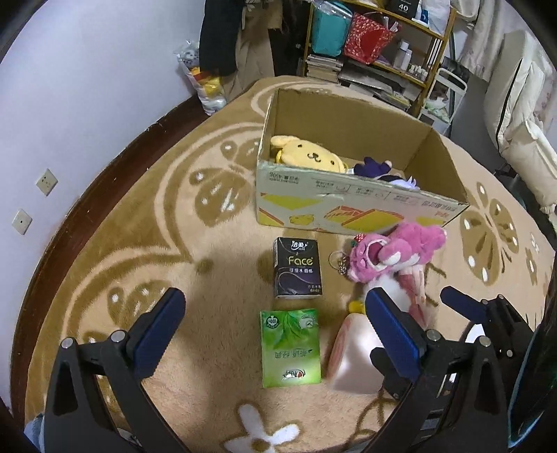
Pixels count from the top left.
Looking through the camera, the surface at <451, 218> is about 20.2cm away.
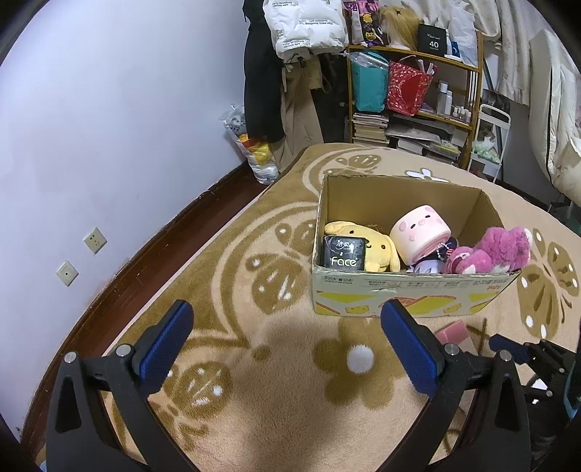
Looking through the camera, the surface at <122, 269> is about 84.7cm away.
